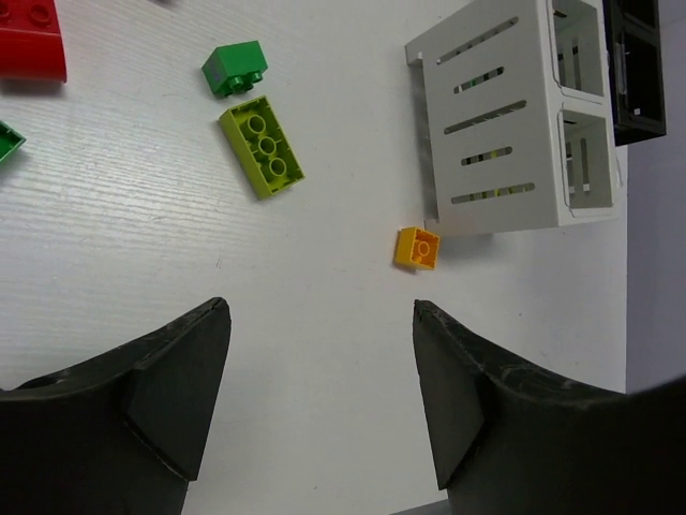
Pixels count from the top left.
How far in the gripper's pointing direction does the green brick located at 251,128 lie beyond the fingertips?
Roughly 17.0 centimetres ahead of the tips.
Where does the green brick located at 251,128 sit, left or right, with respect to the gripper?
Should be left.
